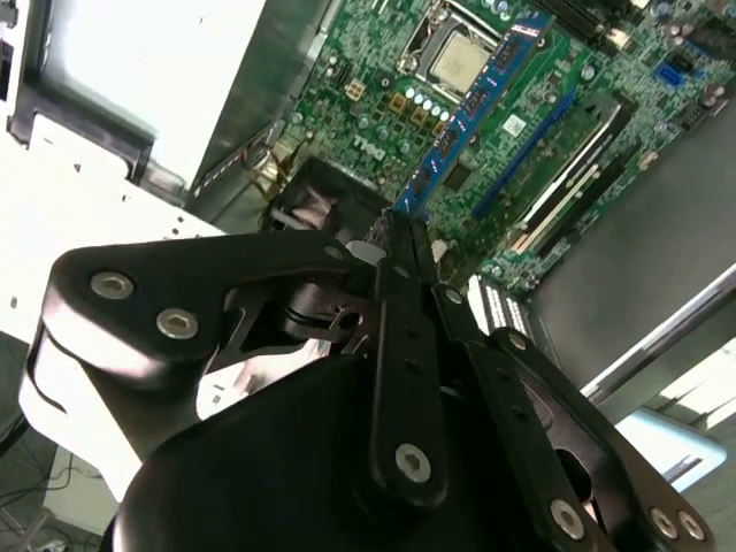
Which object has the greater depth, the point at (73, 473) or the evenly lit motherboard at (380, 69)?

The point at (73, 473).

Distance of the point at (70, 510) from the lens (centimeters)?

201.3 centimeters.

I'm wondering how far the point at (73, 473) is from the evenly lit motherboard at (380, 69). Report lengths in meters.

2.194 meters.

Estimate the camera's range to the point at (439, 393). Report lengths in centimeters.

8.2 centimeters.

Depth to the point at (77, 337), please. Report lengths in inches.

2.8 inches.

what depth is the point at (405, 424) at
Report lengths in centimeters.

7.2 centimeters.

